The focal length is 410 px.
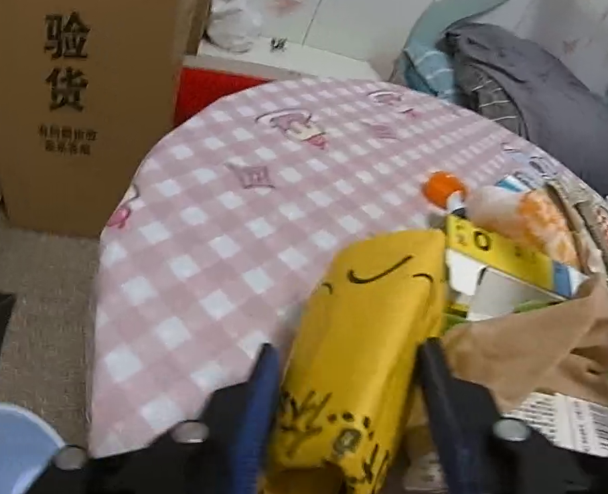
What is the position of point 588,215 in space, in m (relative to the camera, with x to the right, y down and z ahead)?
(0.177, -0.020, 0.213)

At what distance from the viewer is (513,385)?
11.3cm

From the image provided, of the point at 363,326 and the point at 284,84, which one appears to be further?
the point at 284,84

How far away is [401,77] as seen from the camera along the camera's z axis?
1.452 metres

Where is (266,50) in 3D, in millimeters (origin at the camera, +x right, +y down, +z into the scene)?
(-133, -640, 1239)

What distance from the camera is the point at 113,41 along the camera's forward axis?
26.37 inches

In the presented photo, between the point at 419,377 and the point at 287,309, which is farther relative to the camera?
the point at 287,309

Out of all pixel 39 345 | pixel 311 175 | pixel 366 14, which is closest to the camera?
pixel 311 175

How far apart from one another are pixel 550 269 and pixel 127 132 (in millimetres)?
871

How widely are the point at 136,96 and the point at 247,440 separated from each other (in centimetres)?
85.1

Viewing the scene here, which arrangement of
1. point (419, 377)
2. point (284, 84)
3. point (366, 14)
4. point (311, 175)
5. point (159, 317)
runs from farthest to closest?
point (366, 14)
point (284, 84)
point (311, 175)
point (159, 317)
point (419, 377)

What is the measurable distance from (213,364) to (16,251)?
3.474 ft

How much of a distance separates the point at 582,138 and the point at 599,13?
91.5 cm

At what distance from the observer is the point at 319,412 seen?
0.315 ft

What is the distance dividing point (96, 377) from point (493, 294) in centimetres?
16.1

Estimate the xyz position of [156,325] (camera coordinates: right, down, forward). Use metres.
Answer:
(-0.058, 0.030, 0.152)

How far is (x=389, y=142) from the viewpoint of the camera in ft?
1.043

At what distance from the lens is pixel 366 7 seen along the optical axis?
51.77 inches

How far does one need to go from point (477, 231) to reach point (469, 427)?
4.46 inches

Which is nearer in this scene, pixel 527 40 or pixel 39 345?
pixel 39 345

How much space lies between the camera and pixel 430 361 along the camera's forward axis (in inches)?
4.04

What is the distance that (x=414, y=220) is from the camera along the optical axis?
251 mm

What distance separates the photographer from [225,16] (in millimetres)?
1084
